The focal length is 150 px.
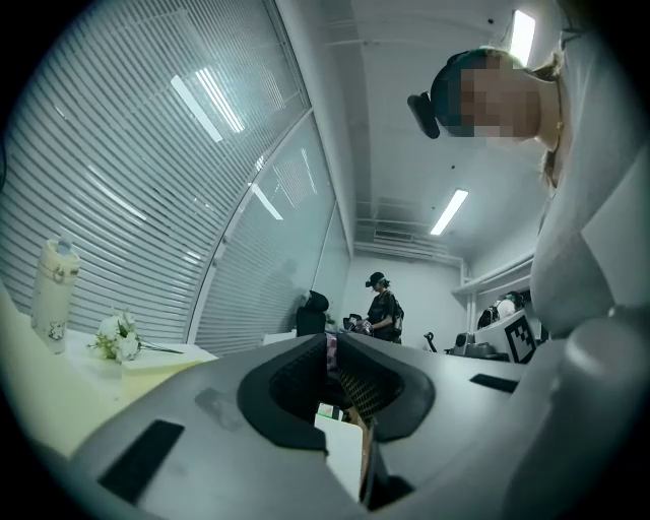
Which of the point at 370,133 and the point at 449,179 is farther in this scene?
the point at 449,179

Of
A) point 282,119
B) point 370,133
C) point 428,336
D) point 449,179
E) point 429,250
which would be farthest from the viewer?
point 429,250

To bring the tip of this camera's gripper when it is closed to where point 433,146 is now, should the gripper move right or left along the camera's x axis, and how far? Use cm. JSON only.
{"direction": "right", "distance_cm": 147.3}

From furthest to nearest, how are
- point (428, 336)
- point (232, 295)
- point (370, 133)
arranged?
point (428, 336)
point (370, 133)
point (232, 295)

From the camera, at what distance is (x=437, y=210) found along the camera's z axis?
2.678 metres

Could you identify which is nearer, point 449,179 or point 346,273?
point 449,179

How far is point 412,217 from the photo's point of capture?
309.1 centimetres

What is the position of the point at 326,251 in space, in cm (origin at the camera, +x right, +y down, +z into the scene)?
(-1.8, -10.2, 180.4)

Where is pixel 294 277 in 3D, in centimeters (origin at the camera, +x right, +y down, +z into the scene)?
(-26.0, 13.7, 115.4)

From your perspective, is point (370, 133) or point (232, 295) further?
point (370, 133)

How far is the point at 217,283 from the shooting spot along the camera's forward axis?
53.3cm

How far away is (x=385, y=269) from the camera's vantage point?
11.927 ft

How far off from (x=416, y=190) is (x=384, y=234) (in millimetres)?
1245

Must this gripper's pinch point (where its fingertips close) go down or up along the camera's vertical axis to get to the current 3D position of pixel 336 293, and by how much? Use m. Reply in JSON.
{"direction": "down", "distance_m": 0.536}

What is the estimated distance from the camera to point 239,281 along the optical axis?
25.34 inches

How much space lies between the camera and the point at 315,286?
1.598m

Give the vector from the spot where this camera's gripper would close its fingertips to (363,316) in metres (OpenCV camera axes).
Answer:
(0.780, 1.218, 3.184)

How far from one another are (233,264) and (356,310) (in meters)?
3.171

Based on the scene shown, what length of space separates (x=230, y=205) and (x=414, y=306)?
3.793 metres

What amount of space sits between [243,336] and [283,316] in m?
0.398

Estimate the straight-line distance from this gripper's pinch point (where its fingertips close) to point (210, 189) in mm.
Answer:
620

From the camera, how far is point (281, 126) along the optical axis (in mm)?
699

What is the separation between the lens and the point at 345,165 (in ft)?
6.501

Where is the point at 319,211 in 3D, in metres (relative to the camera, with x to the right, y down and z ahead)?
(-0.083, -0.465, 1.436)

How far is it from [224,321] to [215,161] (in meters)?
0.647

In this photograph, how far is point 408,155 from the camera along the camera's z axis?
1890 millimetres

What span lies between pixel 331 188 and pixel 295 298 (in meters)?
1.254
